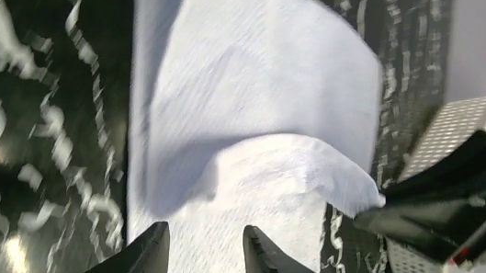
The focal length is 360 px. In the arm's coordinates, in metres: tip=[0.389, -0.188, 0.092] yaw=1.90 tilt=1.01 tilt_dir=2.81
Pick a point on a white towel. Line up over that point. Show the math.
White towel: pixel (253, 114)
Spot straight below the gripper: (109, 208)
Gap right in the image ≈ 0.117 m
Gap up in the image ≈ 0.059 m
Image right, in the arm's axes = (cos(yaw), sin(yaw)) = (cos(1.90), sin(1.90)) = (-0.323, 0.946)
Image up, in the arm's axes = (-sin(yaw), cos(yaw)) = (-0.946, -0.323)
Move = gap right × image right + gap up × image up = 0.117 × (-0.323, 0.946) + 0.059 × (-0.946, -0.323) = (-0.094, 0.092) m
Target = tip + move = (0.389, -0.188) + (-0.094, 0.092) = (0.295, -0.096) m
Length of the move = √((-0.094)² + 0.092²) = 0.132 m
Lined up before the move (within 0.02 m)? 0.132 ≥ 0.02, so no
